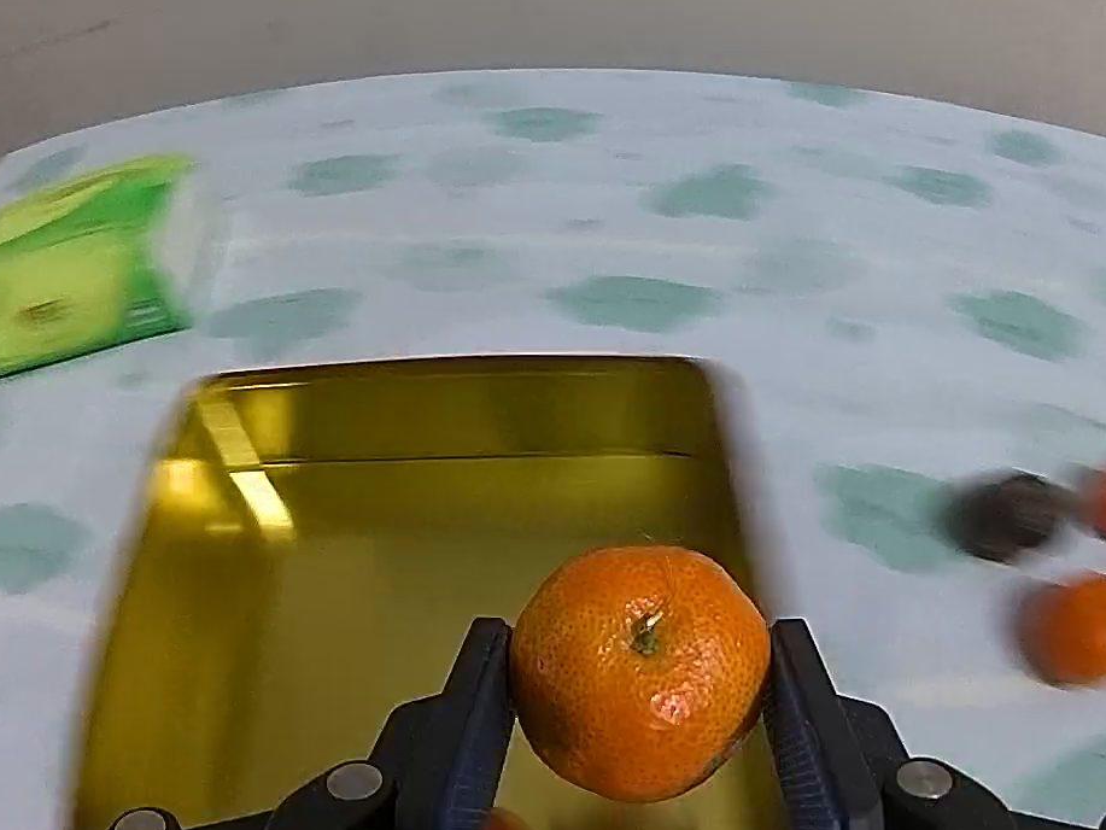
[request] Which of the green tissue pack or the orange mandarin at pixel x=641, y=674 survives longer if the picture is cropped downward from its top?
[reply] the orange mandarin
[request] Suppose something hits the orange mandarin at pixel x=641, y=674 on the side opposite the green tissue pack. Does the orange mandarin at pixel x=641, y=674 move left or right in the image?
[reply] left
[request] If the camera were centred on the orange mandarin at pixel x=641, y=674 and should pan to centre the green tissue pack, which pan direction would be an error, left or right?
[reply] right
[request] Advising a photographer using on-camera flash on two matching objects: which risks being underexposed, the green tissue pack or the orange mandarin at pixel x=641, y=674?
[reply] the green tissue pack
